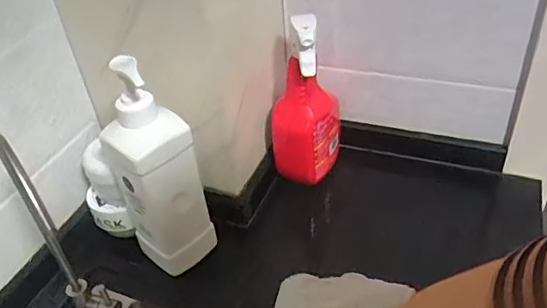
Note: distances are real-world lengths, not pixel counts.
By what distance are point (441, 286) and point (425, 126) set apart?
0.426 metres

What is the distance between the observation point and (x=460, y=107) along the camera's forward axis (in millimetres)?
711

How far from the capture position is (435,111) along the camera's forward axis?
2.394 ft

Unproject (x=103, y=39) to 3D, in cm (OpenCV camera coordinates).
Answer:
(-21.4, -14.5, 62.9)

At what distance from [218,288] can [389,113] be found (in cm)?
35.3

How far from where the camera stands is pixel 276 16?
74.6cm

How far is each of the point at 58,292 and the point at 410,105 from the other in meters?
0.541

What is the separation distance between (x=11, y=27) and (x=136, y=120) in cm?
19.6

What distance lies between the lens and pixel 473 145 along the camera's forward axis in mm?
722

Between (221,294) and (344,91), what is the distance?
13.32 inches

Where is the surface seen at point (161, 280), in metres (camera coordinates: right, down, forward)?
(-0.142, 0.160, 0.629)

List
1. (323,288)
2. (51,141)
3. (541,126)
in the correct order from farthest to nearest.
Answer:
1. (541,126)
2. (51,141)
3. (323,288)

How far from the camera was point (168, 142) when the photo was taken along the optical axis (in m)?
0.528

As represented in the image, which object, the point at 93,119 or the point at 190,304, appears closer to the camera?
the point at 190,304

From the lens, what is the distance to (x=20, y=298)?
23.86 inches

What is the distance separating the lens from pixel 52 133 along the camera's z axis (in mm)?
632

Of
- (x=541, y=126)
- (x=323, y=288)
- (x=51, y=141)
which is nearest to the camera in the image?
(x=323, y=288)

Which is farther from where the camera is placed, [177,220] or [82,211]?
[82,211]

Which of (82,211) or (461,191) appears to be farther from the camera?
(461,191)

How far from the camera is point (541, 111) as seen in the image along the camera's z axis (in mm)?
683

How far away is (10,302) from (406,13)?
61.6 cm

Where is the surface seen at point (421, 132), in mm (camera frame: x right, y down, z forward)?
(220, -31, 741)

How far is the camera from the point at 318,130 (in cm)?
68.1
